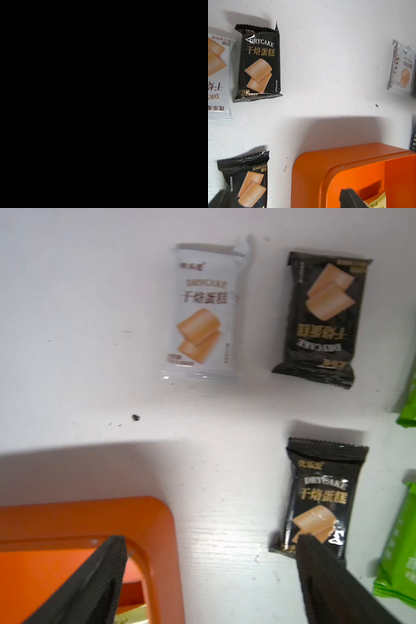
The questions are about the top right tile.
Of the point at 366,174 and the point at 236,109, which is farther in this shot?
the point at 366,174

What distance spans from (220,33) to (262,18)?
0.166ft

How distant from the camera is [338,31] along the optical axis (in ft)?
0.845

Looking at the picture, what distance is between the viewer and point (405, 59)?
0.338 meters

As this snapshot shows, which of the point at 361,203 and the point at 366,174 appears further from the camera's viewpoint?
the point at 366,174

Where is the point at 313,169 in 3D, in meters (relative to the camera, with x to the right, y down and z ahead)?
(0.000, 0.065, 0.190)

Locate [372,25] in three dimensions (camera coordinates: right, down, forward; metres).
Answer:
(0.098, -0.122, 0.303)

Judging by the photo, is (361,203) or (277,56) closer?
(361,203)

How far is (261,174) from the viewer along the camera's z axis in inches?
7.02

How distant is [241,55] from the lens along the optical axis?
0.528 ft

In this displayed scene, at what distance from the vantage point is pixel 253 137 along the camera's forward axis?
0.186 metres

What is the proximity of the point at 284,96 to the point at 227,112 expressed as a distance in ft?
0.234

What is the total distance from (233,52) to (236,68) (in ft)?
0.048

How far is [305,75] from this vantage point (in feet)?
0.739

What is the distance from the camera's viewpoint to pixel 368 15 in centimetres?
29.6

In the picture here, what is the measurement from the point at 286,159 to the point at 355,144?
4.73 inches

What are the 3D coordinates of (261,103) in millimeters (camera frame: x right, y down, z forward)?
(-57, 0, 190)

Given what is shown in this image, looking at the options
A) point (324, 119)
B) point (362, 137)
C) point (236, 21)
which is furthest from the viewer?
point (362, 137)

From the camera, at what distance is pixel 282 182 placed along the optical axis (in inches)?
8.23

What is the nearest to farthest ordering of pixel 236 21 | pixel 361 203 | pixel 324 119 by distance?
pixel 361 203, pixel 236 21, pixel 324 119

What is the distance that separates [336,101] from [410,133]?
0.683 feet

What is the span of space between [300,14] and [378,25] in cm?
16.0

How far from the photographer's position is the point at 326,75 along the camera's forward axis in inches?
9.69
